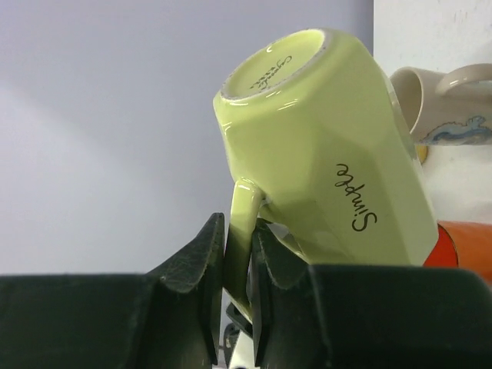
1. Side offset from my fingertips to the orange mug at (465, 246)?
right: 25.2 cm
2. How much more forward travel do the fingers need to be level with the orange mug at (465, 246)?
8.1 cm
